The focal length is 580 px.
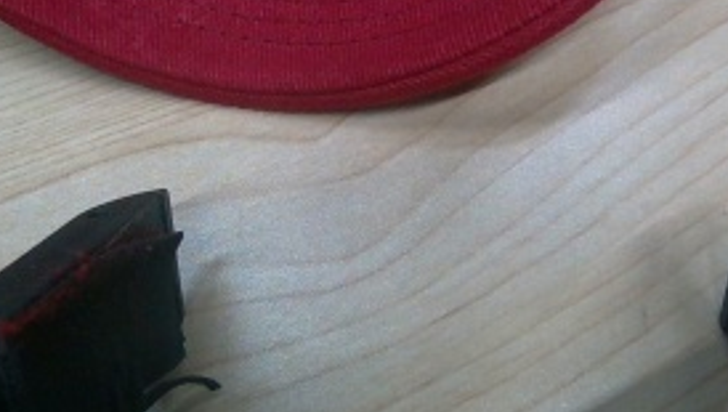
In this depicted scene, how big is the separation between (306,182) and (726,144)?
0.081m

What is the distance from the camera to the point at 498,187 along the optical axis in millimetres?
106

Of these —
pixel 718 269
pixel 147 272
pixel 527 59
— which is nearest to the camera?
pixel 147 272

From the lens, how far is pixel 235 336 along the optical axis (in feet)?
0.316

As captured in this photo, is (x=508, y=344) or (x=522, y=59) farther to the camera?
(x=522, y=59)

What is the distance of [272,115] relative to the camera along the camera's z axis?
11.4 cm

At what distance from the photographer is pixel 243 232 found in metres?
0.104

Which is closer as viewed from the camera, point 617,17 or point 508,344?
point 508,344

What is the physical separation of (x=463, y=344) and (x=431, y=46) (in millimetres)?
54

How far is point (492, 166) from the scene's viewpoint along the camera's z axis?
10.7 centimetres

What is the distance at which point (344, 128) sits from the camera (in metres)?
0.112

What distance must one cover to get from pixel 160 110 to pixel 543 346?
3.31 inches

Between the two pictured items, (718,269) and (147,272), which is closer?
(147,272)

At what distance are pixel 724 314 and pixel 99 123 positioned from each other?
11.8cm

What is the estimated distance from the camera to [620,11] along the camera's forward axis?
0.122m

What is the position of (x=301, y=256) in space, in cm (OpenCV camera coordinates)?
(-1.1, 0.9, 10.2)

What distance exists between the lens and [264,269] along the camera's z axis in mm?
101

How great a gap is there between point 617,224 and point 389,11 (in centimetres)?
5.9

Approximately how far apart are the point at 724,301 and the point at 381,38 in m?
0.077

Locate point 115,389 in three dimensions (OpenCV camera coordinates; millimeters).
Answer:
(-29, 22, 71)

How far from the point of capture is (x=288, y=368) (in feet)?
0.307

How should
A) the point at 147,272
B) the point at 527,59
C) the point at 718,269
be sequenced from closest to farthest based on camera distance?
the point at 147,272, the point at 718,269, the point at 527,59

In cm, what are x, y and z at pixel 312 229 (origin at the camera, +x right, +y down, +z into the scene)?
(-0.9, 0.4, 10.4)
